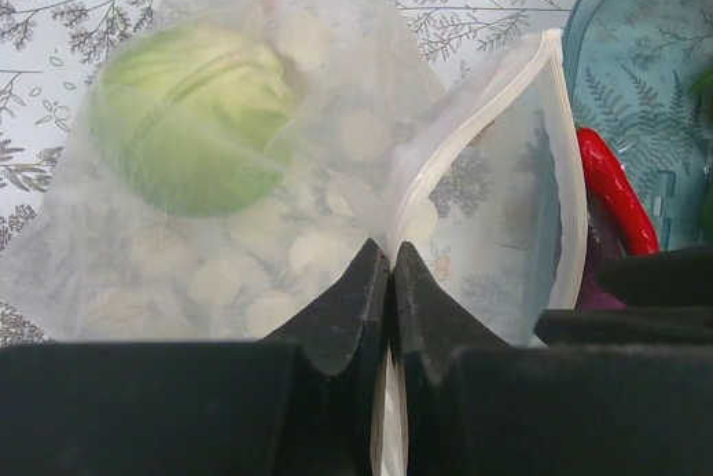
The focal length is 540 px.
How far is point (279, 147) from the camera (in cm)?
31.5
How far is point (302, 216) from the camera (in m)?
0.331
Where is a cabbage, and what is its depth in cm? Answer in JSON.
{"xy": [191, 106], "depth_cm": 28.6}
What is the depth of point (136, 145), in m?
0.284
